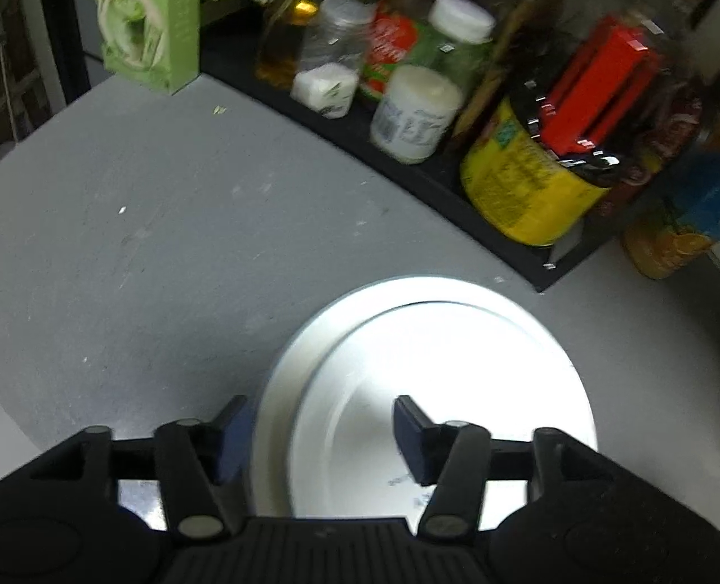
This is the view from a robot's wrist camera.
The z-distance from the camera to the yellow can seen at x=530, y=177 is 246 mm.
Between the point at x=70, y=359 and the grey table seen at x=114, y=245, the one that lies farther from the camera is the grey table seen at x=114, y=245.
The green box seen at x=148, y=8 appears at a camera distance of 230 mm.
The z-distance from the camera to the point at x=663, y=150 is 291 mm.
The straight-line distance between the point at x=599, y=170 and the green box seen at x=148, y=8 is 331 mm.
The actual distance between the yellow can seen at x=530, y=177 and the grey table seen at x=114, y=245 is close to 266 mm.
